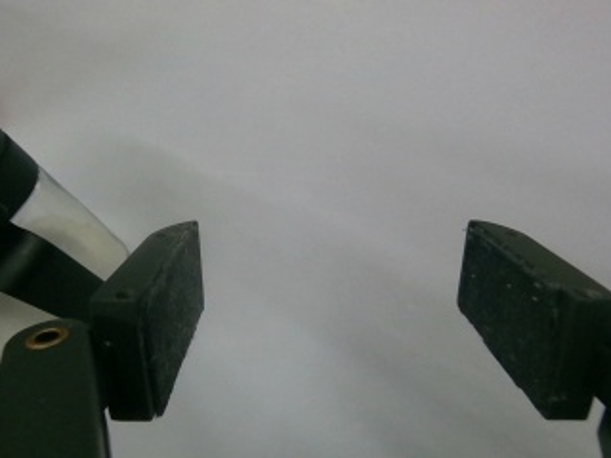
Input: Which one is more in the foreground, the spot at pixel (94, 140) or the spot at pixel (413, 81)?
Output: The spot at pixel (413, 81).
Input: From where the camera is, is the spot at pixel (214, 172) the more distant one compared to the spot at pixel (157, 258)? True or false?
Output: True.
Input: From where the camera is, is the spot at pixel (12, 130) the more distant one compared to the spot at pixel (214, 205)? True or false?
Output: True.
